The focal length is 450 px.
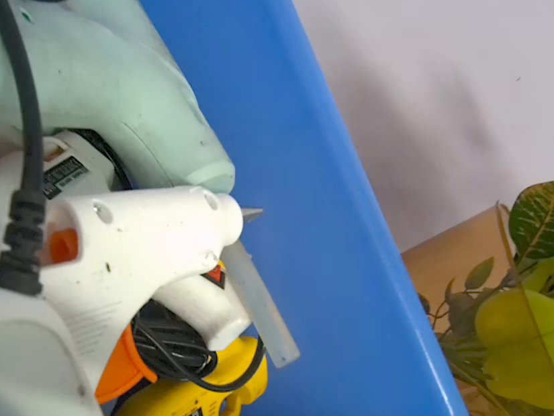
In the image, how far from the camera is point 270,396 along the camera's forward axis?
0.834 feet

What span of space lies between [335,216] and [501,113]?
250 mm

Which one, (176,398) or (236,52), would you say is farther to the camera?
(236,52)

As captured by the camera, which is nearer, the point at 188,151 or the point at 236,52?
the point at 188,151

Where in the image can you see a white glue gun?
(52,412)

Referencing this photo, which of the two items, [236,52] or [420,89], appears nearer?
[236,52]

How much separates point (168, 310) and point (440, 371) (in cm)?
14.0

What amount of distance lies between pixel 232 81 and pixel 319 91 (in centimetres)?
4.8

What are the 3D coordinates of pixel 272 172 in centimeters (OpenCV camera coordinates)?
(-0.4, -1.5, 25.1)

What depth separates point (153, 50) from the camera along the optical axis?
0.178 metres

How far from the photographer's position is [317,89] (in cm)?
24.7

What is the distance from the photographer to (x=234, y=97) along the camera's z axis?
25.9 cm

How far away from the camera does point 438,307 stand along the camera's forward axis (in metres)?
0.299

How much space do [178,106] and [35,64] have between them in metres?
0.058

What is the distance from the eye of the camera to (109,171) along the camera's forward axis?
0.519 feet

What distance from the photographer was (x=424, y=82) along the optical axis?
40.4cm

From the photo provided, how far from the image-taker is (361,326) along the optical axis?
0.236 metres

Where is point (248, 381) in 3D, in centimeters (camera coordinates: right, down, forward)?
(-1.4, 8.2, 21.7)
